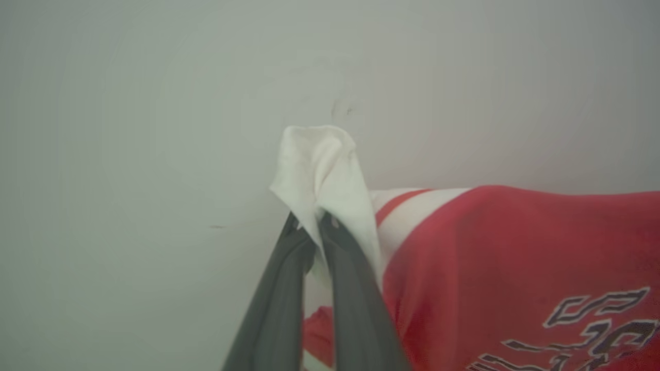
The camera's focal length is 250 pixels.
What is the Euclidean distance between the spot at (254, 257) and the pale plain wall at (154, 102)?
roughly 6.2in
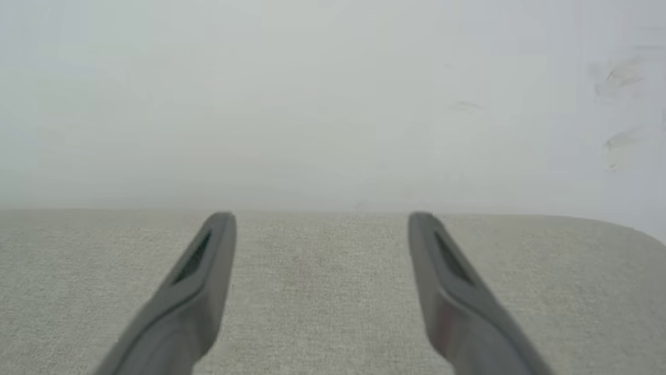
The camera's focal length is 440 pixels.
What is the Euclidean distance between the spot at (28, 183) and the spot at (230, 4)?
roughly 17.7in
